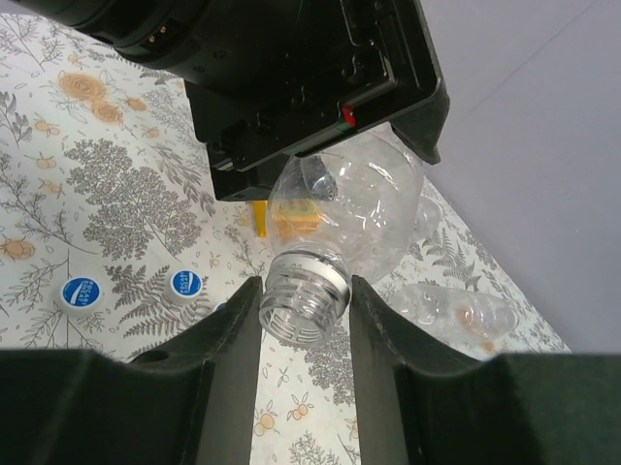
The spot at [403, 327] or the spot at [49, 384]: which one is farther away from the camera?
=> the spot at [403, 327]
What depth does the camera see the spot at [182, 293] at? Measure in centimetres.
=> 33.4 cm
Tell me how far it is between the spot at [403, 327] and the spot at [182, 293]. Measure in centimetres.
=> 27.7 cm
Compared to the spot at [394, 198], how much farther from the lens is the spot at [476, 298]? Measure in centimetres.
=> 40.1 cm
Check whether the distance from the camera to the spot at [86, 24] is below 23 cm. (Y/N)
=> Y
